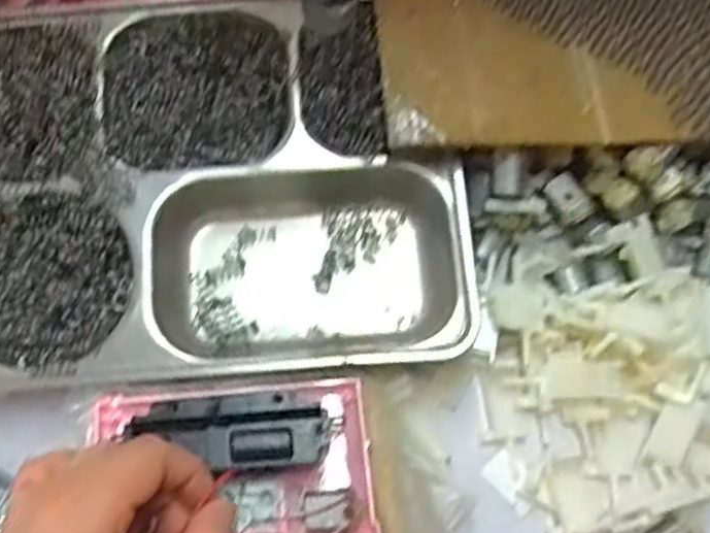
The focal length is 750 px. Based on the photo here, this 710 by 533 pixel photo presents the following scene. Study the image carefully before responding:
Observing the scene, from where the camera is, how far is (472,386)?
0.413 m

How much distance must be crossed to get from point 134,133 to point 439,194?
0.558 ft

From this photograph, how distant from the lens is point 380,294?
1.375 ft

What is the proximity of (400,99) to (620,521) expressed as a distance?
236 mm

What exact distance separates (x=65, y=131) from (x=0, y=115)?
0.112 ft

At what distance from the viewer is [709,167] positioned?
41.5 centimetres

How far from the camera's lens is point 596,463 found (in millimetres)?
400

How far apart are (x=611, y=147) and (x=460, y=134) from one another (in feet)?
0.275

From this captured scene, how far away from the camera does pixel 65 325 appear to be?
378 mm

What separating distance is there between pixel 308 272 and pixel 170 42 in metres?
0.155

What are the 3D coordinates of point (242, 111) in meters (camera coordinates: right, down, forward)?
(-0.064, -0.087, 0.417)

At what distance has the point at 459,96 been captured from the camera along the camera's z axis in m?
0.392

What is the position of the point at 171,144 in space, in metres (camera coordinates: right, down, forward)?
(-0.102, -0.067, 0.406)

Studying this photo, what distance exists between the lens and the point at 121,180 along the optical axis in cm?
39.4

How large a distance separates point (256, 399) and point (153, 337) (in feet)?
0.210

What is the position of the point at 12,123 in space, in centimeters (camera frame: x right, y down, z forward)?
(-18.3, -7.6, 38.7)

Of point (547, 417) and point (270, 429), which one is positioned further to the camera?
point (547, 417)

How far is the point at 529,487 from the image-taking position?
1.272ft

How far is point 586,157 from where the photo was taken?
1.360ft

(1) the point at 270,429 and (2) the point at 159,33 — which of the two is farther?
(2) the point at 159,33

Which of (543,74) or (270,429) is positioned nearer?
(270,429)
